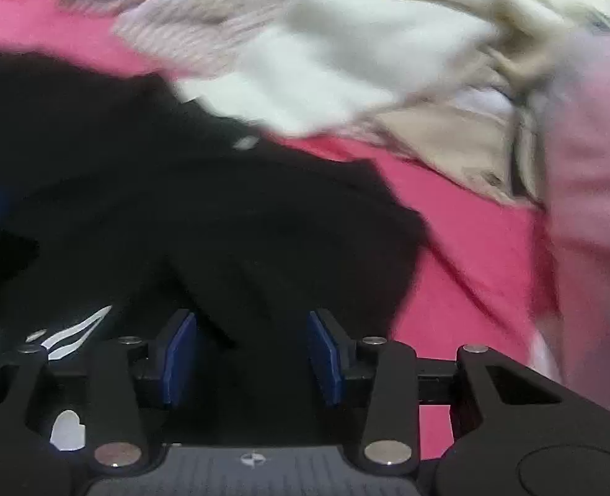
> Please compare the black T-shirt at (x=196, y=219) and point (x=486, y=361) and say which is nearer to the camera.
Point (x=486, y=361), it seems.
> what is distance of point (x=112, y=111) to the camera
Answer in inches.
I'd say 12.0 inches.
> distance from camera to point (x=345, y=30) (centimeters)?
Estimated at 33.0 centimeters.
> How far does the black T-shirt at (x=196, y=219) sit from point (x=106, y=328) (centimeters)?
Around 8.5 centimeters, point to point.
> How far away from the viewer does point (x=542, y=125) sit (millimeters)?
Somewhere near 325 millimeters.
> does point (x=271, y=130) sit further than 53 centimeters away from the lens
no
